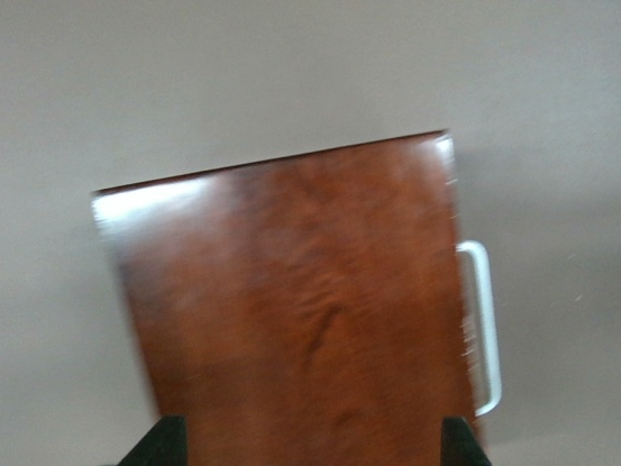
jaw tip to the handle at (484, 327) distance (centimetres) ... 44.3
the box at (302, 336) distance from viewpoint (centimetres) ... 33.5
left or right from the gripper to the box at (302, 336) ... left
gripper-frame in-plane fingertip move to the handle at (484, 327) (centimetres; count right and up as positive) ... (19.6, -4.1)
